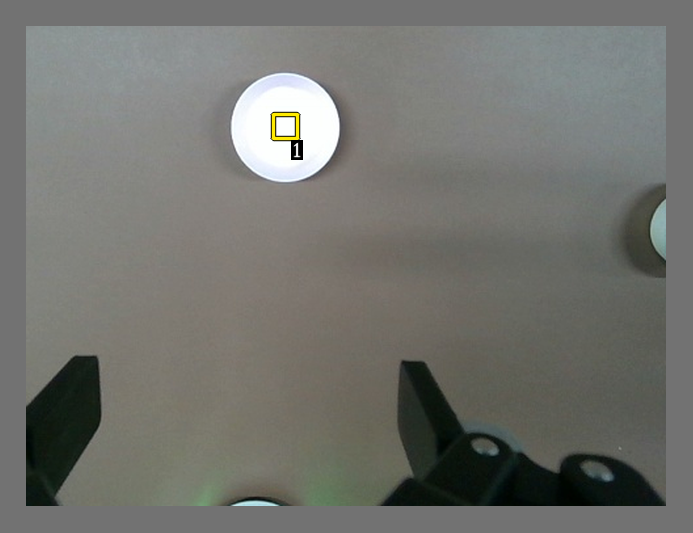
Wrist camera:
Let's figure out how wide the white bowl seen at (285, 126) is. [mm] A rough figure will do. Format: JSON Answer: {"answer_mm": 125}
